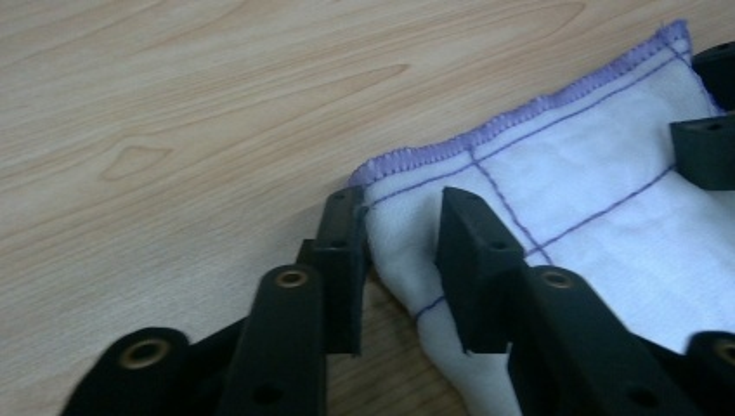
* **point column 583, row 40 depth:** 16 cm
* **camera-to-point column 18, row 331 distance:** 9 cm
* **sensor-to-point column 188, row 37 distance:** 14 cm
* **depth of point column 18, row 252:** 10 cm
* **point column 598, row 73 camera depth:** 14 cm
